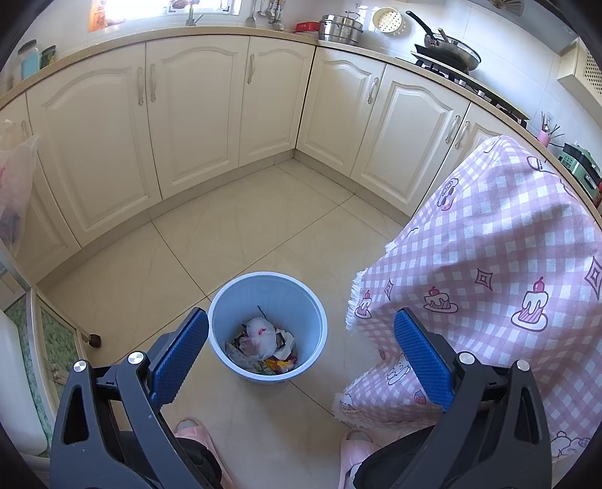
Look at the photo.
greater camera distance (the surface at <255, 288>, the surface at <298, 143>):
The surface at <298, 143>.
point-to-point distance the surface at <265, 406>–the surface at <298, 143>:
136.8 centimeters.
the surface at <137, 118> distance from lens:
56.1 centimeters.
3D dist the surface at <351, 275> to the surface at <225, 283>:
48.2 centimeters.
